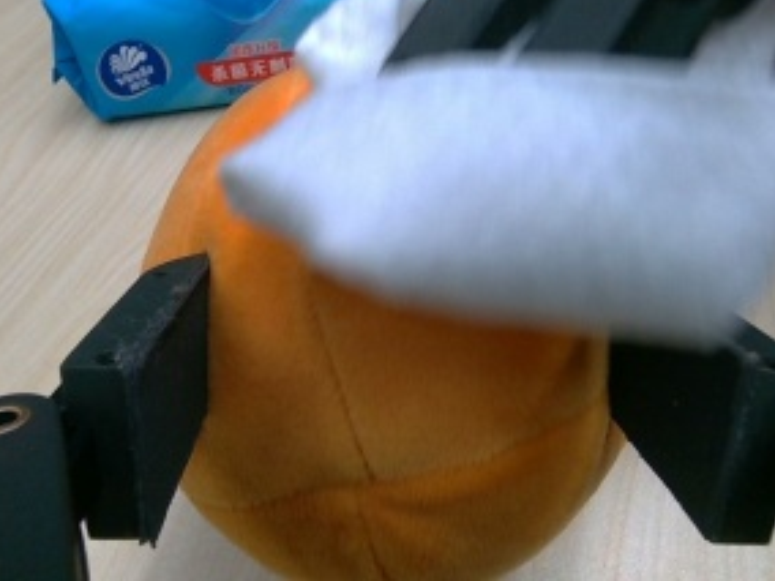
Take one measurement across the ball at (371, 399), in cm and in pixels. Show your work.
Physical size ≈ 7.7 cm
Edge pixels: (165, 211), (536, 549)
Size in pixels = √((536 - 165)² + (549 - 211)²) = 502 px
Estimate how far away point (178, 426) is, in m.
0.076
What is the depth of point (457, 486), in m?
0.080
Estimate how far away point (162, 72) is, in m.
0.292
